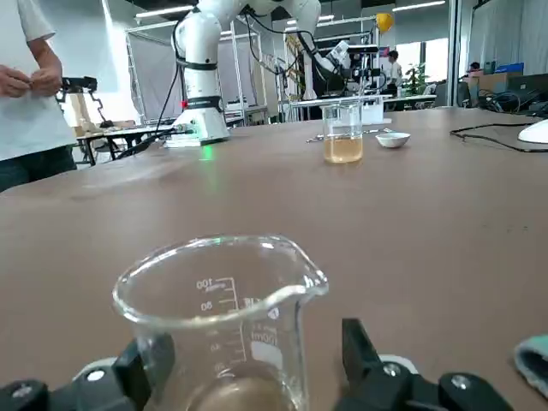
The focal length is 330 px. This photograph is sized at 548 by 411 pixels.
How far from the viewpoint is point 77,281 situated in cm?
26.2

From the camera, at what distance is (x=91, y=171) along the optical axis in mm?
785

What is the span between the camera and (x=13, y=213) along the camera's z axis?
483 millimetres

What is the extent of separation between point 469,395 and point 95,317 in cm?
20.8

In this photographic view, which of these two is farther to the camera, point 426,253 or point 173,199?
point 173,199

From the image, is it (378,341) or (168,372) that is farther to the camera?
(378,341)

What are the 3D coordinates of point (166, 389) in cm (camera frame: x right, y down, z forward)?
(-4.0, 6.7, 12.1)

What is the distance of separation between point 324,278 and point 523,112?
1207 mm

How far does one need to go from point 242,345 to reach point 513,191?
1.215 feet

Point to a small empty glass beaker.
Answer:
(224, 308)

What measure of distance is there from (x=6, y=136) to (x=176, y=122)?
523 millimetres

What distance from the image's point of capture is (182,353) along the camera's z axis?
0.110 metres

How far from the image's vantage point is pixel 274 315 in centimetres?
10.4

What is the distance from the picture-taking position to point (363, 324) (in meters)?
0.181

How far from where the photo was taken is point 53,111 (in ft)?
3.816

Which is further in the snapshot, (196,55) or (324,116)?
(196,55)

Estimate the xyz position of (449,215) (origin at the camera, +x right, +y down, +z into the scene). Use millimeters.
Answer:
(166, 8, 316)

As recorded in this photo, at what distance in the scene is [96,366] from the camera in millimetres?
113
